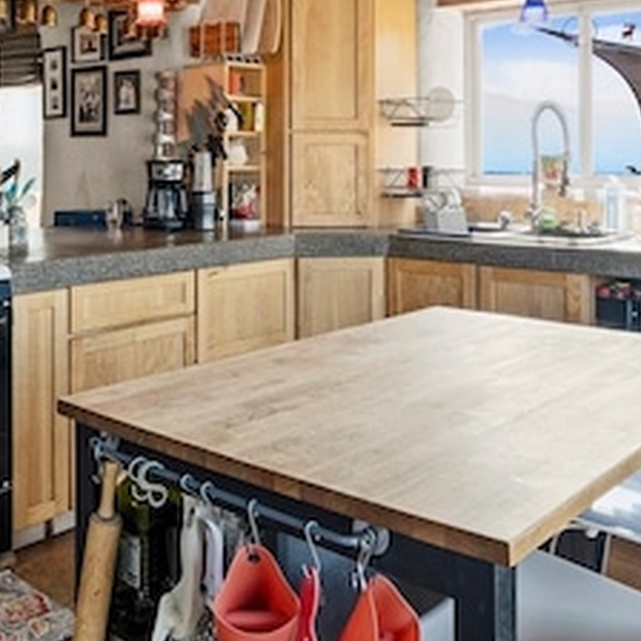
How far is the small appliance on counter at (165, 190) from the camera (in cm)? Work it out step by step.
Edge pixels: (167, 158), (164, 230)
Actual size ≈ 34.7 cm
Size in the image = √((167 - 164)² + (230 - 158)²) = 72 px
Focal length ≈ 890 px
Distance = focal length × actual size / size in the image = 890 × 34.7 / 72 = 428.9 cm
